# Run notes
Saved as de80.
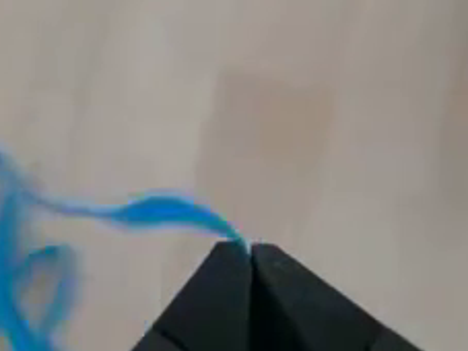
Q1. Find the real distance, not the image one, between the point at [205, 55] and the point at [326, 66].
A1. 0.050 meters

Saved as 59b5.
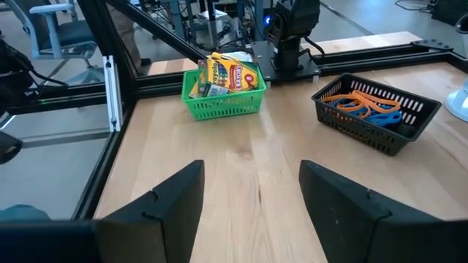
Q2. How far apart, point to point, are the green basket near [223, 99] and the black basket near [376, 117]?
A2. 0.247 meters

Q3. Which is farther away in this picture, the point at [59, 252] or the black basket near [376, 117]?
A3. the black basket near [376, 117]

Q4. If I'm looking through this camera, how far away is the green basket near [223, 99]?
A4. 0.425 meters

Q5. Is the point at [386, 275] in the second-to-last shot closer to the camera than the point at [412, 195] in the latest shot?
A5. yes

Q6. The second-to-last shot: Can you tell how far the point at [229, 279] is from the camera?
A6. 0.090 meters

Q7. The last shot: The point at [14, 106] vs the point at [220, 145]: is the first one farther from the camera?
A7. yes

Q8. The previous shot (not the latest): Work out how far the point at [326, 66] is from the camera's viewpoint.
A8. 0.271 meters

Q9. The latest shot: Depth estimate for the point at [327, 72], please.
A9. 0.540 meters

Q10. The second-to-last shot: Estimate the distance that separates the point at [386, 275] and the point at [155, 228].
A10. 0.090 meters

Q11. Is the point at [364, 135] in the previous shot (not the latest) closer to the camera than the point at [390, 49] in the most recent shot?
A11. yes

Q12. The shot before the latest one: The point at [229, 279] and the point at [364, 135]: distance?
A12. 0.189 meters

